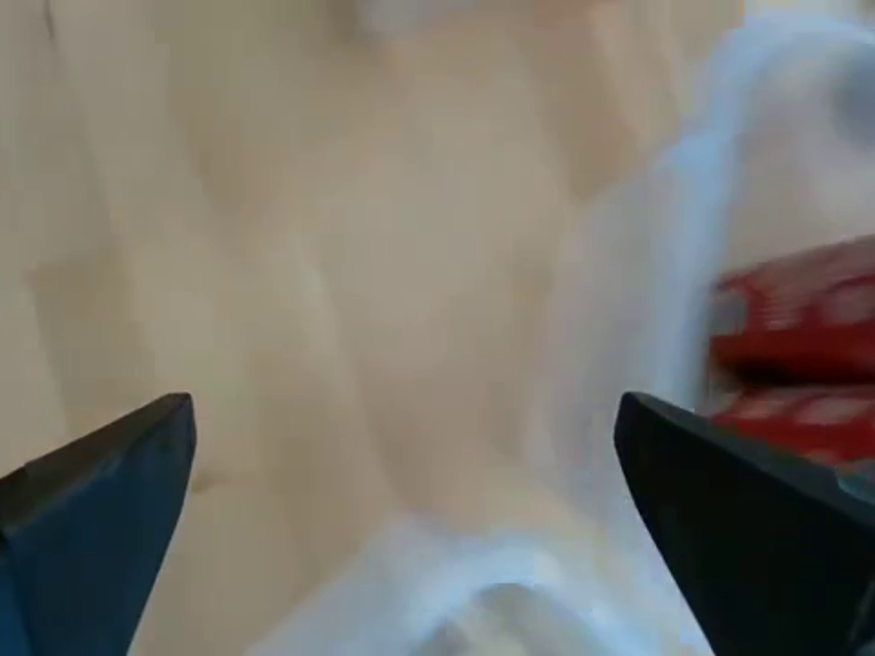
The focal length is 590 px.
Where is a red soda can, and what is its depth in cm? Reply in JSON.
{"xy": [826, 316], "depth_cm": 24.0}
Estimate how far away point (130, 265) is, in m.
0.299
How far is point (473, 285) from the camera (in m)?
0.313
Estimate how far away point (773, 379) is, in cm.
28.6
